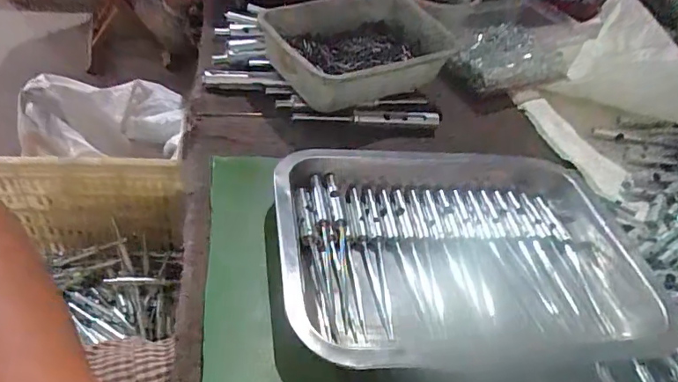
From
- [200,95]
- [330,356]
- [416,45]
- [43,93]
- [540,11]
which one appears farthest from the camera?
[43,93]

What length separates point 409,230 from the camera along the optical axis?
15.56 inches

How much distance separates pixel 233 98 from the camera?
0.50 metres

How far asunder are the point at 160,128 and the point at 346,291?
80.4 centimetres

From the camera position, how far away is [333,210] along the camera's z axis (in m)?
0.38

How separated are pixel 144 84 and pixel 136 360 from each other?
81.4 cm

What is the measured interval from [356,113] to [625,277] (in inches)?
10.37

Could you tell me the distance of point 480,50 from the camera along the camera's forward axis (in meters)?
0.63

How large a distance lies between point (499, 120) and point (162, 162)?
53.7 cm

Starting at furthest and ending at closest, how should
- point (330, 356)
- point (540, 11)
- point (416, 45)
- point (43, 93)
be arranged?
1. point (43, 93)
2. point (540, 11)
3. point (416, 45)
4. point (330, 356)

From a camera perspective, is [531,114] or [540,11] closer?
[531,114]

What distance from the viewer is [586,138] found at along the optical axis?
55.6cm

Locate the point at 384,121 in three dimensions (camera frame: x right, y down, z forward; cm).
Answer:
(4.3, -6.7, 50.2)

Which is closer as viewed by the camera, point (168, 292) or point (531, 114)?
point (531, 114)

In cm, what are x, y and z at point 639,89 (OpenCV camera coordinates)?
(30.1, -10.1, 54.5)

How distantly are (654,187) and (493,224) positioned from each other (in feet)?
0.59

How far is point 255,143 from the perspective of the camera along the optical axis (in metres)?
0.46

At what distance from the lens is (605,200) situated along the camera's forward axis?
46.8 centimetres

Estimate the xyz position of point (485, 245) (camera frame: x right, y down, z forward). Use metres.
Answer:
(0.113, 0.043, 0.404)

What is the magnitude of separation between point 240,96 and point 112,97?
67.1 centimetres

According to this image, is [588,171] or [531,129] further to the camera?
[531,129]

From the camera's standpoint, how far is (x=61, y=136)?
873mm

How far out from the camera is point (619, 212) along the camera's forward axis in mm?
458
